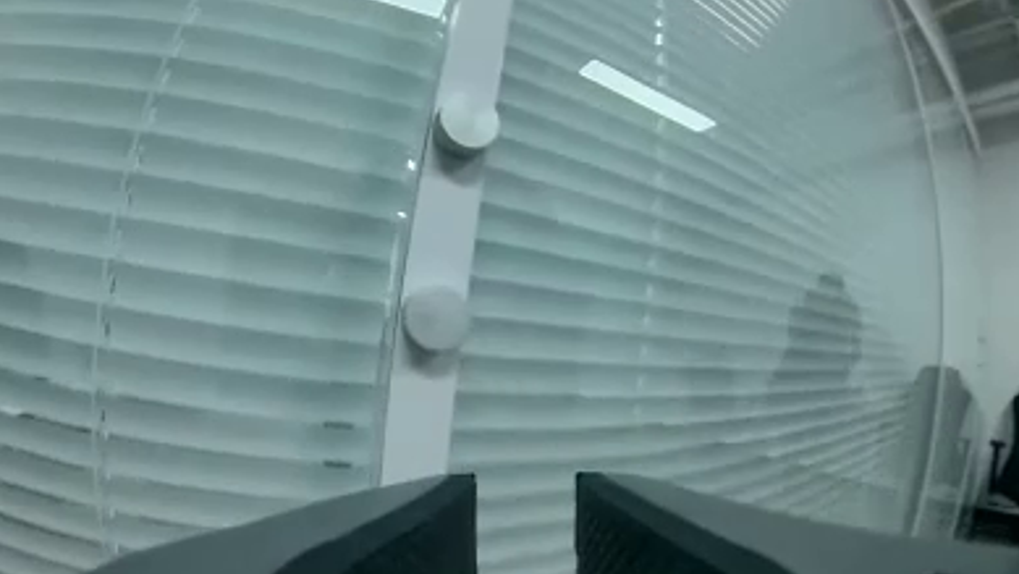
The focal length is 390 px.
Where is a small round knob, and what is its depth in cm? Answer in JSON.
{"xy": [430, 315], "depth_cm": 18.6}
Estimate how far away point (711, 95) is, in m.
0.337
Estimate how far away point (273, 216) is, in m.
0.189
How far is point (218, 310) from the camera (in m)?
0.174
